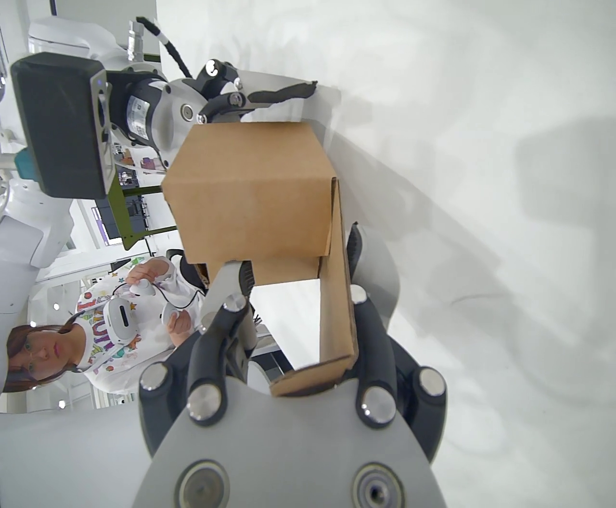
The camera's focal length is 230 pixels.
Prompt: What distance separates pixel <231, 177> from the camera? No need to be exact.
Response: Around 10 cm

Prompt: what depth is pixel <397, 178> at
No need to be exact.
Response: Around 14 cm

Prompt: Is it the case that pixel <95, 246> is closer to the camera than pixel <333, 56>?
Response: No

